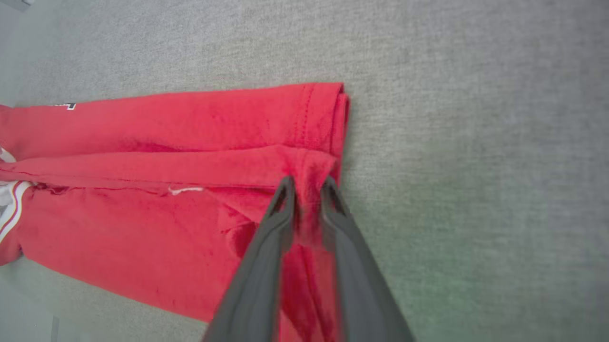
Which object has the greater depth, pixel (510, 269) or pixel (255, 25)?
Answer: Between pixel (255, 25) and pixel (510, 269), the one that lies farther from the camera is pixel (255, 25).
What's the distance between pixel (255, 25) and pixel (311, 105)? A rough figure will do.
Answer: From pixel (255, 25) to pixel (311, 105) it is 3 in.
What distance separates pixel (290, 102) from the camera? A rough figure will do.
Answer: Looking through the camera, pixel (290, 102) is about 5 in away.
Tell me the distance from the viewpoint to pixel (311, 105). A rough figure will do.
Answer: The z-distance from the camera to pixel (311, 105) is 4 in.
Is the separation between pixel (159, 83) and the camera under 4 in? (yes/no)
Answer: No
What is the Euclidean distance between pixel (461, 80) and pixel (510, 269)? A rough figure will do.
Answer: Measured point to point, pixel (461, 80) and pixel (510, 269) are 3 in apart.
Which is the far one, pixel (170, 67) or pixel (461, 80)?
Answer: Between pixel (170, 67) and pixel (461, 80), the one lying at greater depth is pixel (170, 67).
